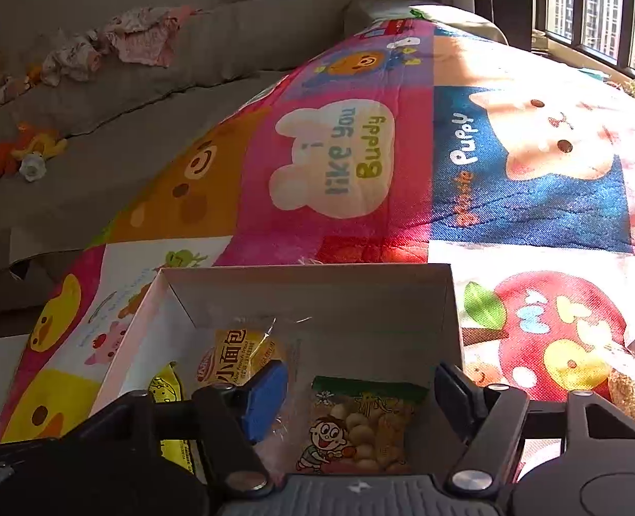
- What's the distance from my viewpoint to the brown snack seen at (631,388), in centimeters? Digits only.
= 16.5
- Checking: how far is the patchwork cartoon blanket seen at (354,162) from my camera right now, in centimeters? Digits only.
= 36.6
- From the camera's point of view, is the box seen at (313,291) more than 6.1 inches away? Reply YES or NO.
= YES.
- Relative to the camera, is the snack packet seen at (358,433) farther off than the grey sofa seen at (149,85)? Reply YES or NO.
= NO.
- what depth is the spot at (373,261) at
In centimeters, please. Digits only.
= 32.7
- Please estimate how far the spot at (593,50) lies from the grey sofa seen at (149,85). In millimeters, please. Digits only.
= 3268
